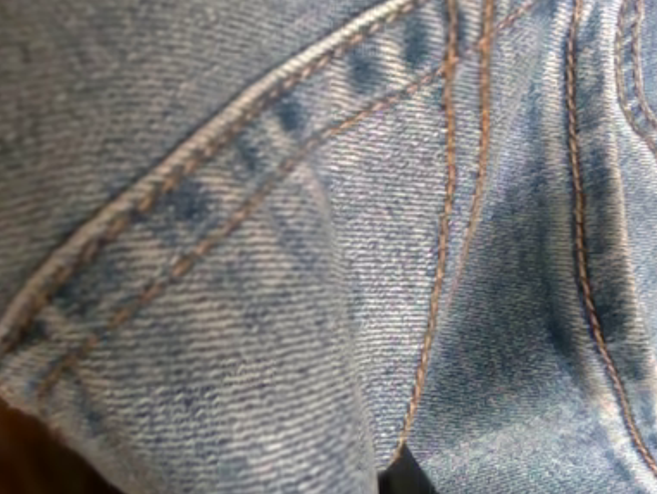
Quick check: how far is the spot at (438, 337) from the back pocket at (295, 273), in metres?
0.041m
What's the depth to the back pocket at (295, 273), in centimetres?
6.6cm
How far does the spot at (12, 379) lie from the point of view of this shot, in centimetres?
5.9cm
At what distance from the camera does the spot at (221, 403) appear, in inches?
2.4in
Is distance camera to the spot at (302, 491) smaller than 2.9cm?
no
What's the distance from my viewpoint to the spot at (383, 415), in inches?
3.5in
